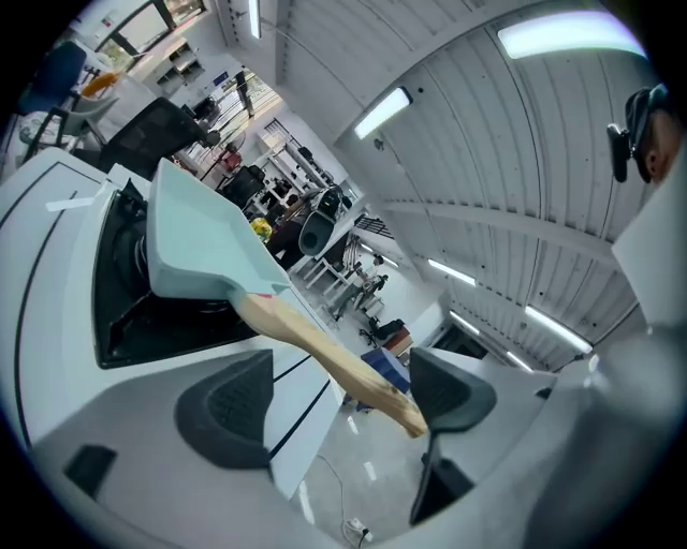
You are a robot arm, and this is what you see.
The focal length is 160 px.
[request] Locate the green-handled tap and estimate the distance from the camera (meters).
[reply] I can't spot any green-handled tap.
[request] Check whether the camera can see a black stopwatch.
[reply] nope
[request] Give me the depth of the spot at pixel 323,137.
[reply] 2.86 m
